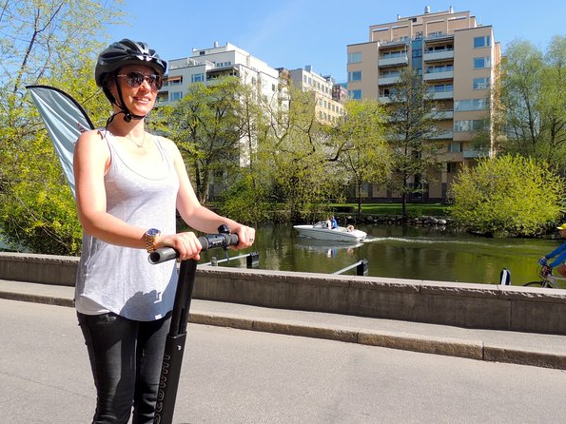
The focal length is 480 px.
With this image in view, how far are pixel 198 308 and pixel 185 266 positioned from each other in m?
5.45

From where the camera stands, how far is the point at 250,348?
18.3 feet

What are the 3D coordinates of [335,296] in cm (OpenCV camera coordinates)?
(74, 120, 692)

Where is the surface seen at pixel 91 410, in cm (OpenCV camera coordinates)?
(-149, 155, 374)

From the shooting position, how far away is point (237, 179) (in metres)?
42.5

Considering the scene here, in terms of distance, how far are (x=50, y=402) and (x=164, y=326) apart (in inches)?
97.1

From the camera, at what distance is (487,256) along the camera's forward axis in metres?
24.4

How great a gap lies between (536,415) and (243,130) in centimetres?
4449

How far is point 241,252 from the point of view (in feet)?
76.4

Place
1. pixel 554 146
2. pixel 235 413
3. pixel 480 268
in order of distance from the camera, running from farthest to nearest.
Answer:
1. pixel 554 146
2. pixel 480 268
3. pixel 235 413

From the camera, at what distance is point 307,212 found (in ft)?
127

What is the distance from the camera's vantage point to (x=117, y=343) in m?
1.95

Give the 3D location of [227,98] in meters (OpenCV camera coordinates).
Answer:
(-5.42, -11.15, 47.40)

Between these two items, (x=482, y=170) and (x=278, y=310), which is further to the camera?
(x=482, y=170)

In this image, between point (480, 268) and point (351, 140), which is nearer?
point (480, 268)

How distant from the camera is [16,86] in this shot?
11.4 meters

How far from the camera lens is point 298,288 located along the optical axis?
23.4ft

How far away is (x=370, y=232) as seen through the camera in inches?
1477

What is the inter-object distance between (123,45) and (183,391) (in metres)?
3.11

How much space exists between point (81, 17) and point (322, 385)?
11442mm

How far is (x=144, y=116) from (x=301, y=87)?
39878 mm

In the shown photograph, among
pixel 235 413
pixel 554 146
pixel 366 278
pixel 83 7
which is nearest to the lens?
pixel 235 413

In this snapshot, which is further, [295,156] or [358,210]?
[358,210]
